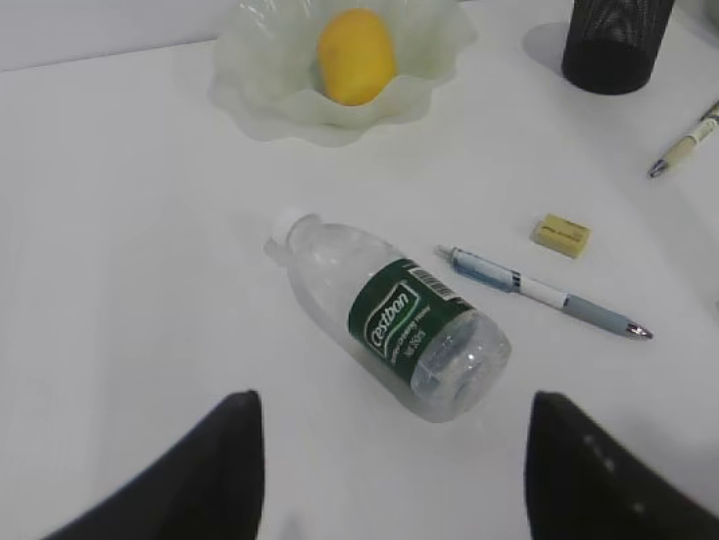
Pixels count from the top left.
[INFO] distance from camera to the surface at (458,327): 14 inches.
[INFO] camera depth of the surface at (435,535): 13 inches.
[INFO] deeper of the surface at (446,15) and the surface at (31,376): The surface at (446,15).
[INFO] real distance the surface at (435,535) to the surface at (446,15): 17 inches.
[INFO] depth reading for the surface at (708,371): 15 inches.
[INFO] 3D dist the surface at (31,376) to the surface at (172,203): 6 inches.
